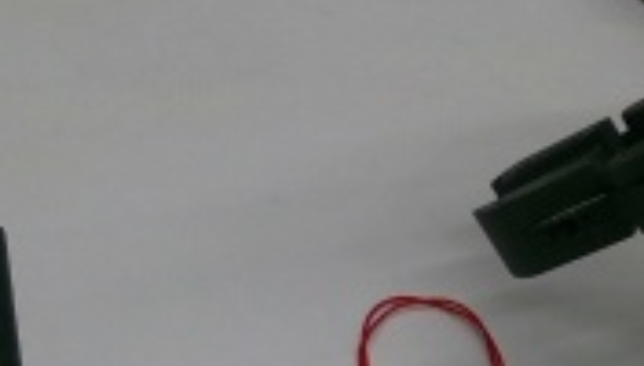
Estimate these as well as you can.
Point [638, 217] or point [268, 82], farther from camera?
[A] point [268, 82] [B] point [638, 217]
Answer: [A] point [268, 82]
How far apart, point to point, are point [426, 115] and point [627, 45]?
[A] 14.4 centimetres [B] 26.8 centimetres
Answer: [A] 14.4 centimetres
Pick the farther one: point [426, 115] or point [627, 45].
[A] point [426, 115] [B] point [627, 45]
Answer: [B] point [627, 45]
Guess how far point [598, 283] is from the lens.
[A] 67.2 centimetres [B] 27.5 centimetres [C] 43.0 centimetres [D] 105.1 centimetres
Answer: [B] 27.5 centimetres
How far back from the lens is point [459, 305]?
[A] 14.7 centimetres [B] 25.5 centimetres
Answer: [B] 25.5 centimetres
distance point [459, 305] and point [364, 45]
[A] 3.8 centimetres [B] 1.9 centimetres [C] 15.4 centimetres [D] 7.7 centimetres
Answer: [C] 15.4 centimetres
